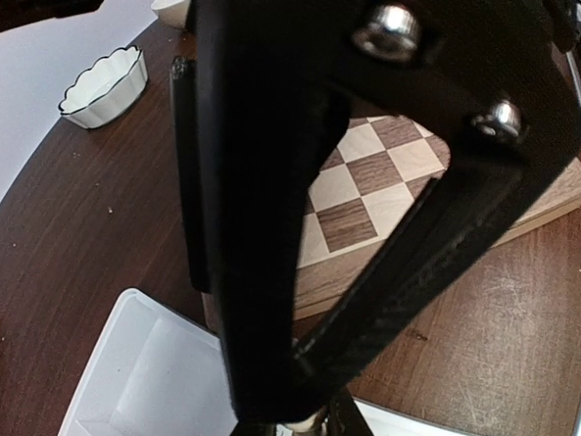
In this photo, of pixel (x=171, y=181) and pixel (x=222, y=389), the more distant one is pixel (x=171, y=181).
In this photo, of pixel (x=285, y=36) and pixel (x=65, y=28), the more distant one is pixel (x=65, y=28).
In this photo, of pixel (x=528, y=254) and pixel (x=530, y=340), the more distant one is pixel (x=528, y=254).
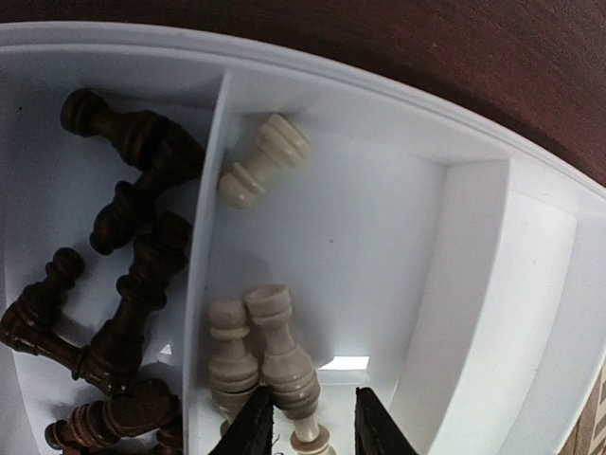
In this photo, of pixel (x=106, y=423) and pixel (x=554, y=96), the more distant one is pixel (x=554, y=96).
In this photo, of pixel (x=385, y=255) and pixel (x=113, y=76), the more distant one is pixel (x=385, y=255).
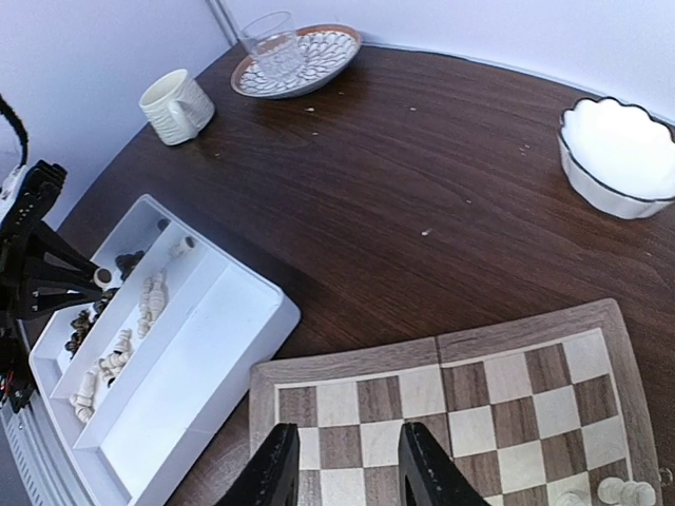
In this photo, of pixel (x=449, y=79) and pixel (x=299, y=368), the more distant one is pixel (x=449, y=79).
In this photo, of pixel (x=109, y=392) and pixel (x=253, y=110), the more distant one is pixel (x=253, y=110).
